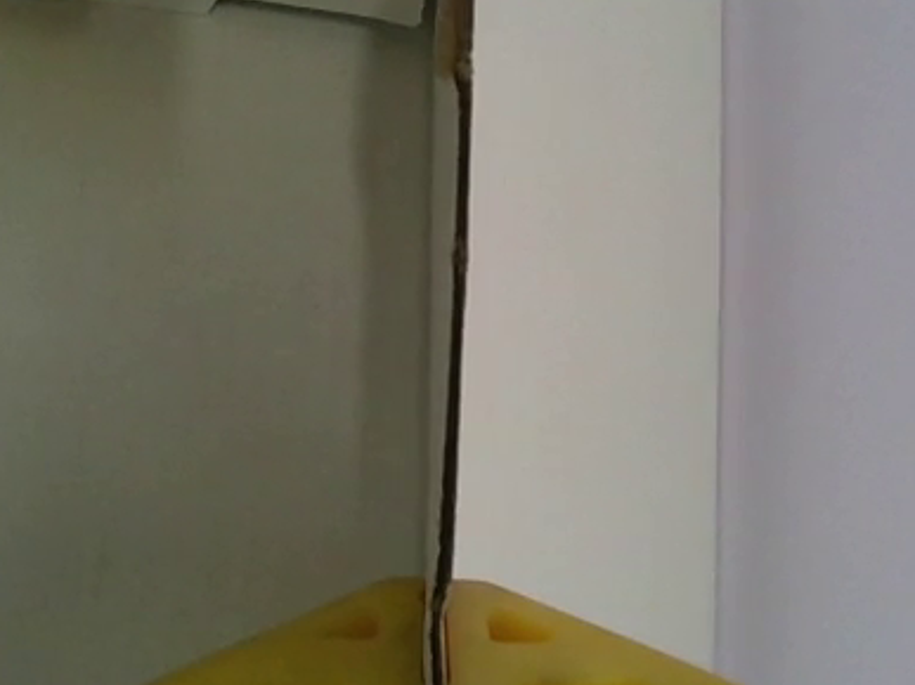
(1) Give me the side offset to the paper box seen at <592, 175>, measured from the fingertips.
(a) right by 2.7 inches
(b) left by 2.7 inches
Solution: a
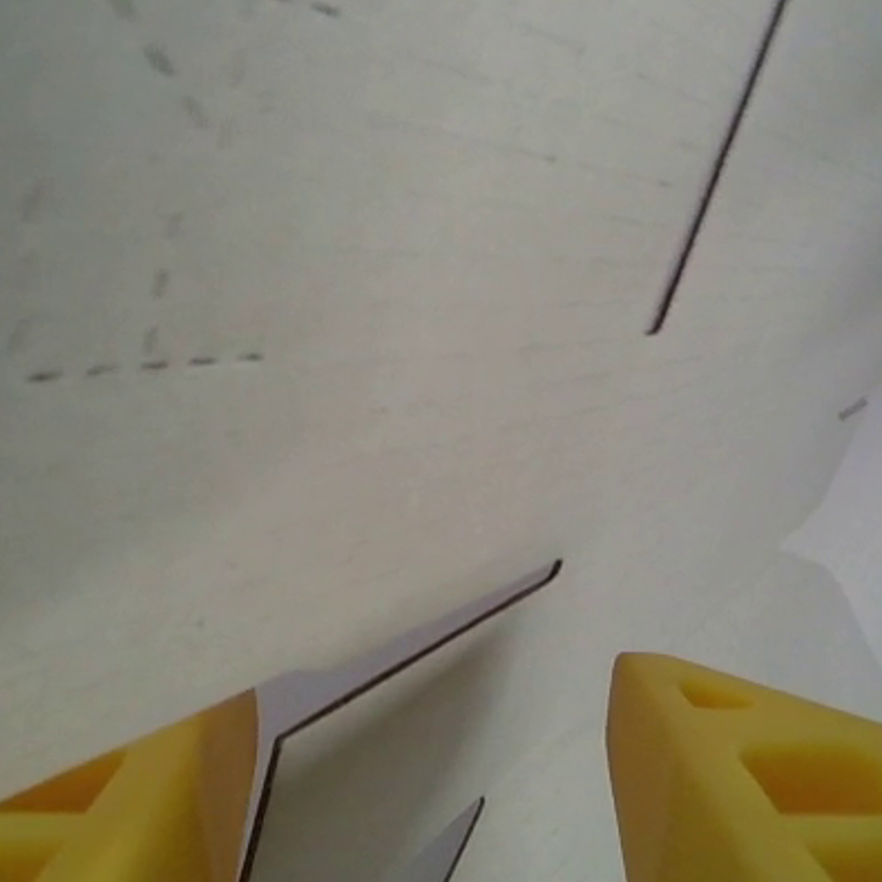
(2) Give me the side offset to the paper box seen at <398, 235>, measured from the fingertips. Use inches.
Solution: left by 0.2 inches
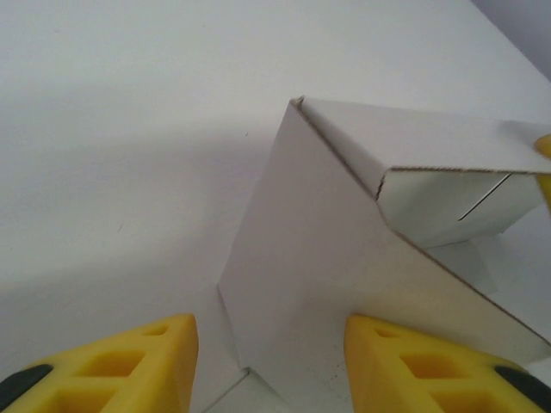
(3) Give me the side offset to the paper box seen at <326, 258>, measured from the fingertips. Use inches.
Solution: right by 0.5 inches
